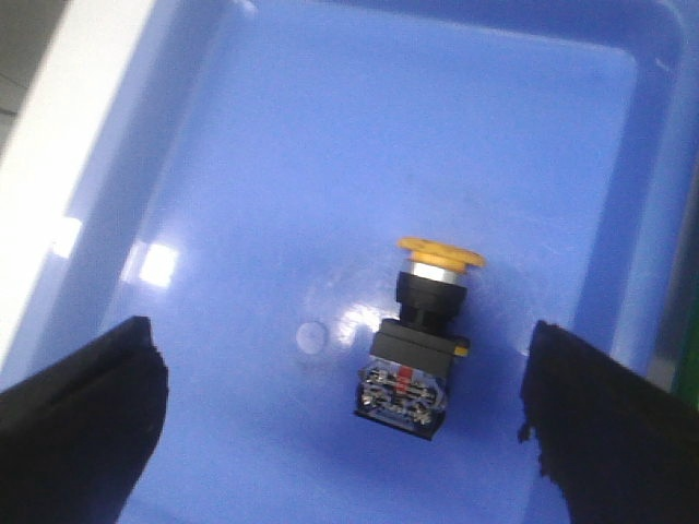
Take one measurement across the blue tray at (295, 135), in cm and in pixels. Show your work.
Real size ≈ 26.3 cm
Edges: (47, 262), (673, 262)
Size in pixels = 673 - 47 = 626 px
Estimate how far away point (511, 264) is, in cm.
24.5
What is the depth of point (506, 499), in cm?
22.8
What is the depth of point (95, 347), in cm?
8.1
